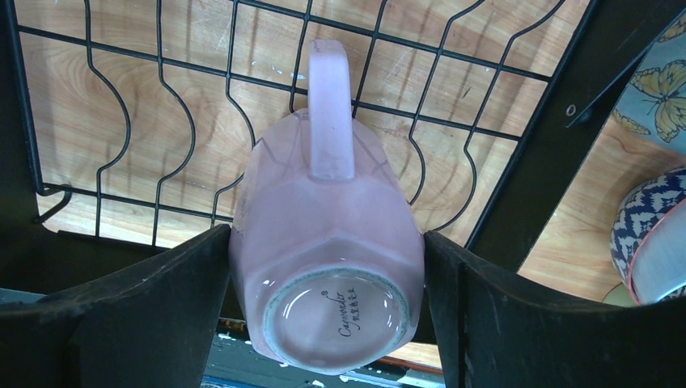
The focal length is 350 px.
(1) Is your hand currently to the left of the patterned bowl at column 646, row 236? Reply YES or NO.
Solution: YES
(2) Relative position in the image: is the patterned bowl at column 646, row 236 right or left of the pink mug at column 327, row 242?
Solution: right
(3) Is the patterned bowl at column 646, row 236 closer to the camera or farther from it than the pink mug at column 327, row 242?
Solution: farther
